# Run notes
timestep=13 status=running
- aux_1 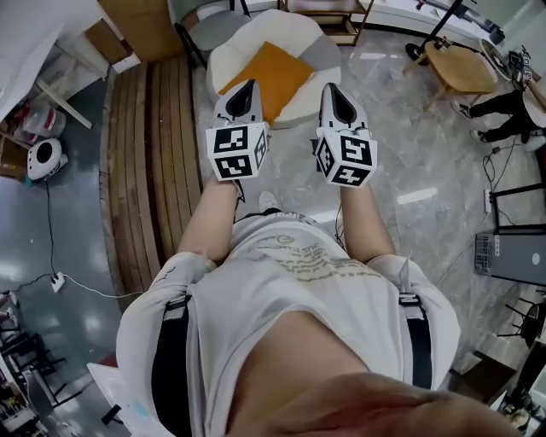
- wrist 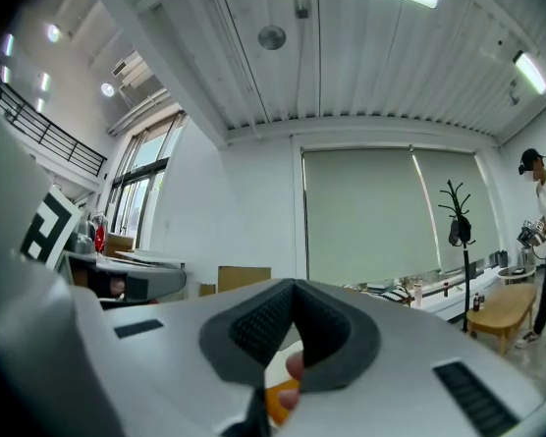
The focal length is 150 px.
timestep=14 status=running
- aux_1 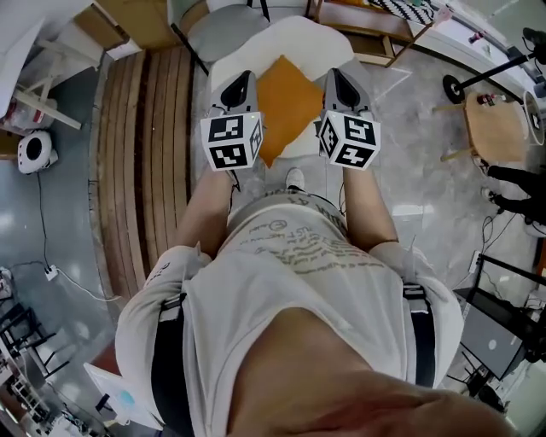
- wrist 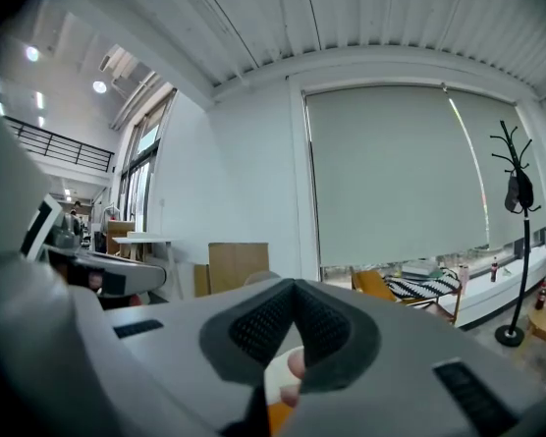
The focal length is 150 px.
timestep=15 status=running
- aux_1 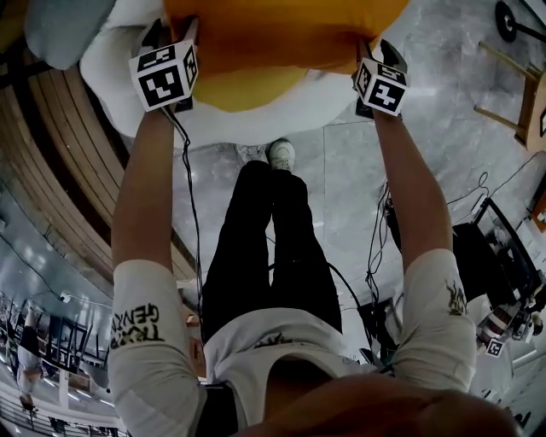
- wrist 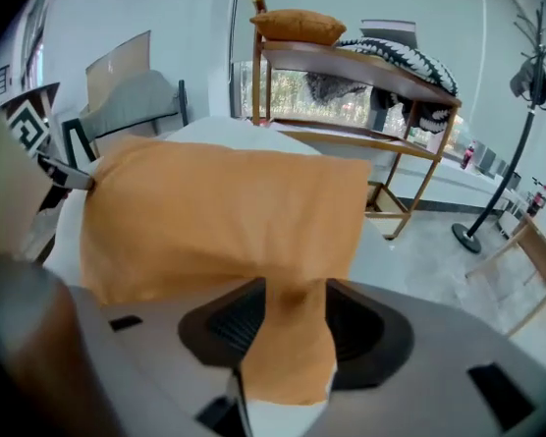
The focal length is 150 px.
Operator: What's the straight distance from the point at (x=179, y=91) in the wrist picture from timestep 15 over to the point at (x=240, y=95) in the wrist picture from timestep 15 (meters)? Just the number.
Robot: 0.44
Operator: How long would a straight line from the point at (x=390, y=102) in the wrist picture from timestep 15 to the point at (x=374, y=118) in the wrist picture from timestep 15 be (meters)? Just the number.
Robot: 0.25
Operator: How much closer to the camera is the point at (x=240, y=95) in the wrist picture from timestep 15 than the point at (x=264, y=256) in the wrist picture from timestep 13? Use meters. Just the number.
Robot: 0.87
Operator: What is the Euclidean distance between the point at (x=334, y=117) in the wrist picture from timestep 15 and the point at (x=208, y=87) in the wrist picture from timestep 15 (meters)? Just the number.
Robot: 0.72
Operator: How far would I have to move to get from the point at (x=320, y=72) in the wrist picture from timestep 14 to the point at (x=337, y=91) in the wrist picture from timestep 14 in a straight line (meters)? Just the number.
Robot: 0.29
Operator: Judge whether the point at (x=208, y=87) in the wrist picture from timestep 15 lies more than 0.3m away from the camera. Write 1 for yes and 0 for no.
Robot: 1
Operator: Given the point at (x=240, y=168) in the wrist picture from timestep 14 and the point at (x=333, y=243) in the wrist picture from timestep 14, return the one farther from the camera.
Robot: point at (x=240, y=168) in the wrist picture from timestep 14
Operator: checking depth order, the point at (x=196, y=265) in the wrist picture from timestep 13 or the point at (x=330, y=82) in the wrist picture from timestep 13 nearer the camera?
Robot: point at (x=330, y=82) in the wrist picture from timestep 13
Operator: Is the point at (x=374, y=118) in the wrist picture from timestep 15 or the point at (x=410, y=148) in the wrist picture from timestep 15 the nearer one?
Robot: point at (x=410, y=148) in the wrist picture from timestep 15
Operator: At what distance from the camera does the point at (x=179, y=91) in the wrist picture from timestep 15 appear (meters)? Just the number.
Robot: 0.42
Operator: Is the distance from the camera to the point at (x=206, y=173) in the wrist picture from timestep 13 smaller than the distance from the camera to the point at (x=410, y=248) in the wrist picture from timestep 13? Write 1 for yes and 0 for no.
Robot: 0
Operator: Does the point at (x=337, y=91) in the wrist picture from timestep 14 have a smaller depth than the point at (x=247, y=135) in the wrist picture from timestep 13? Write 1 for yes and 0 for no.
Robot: 1
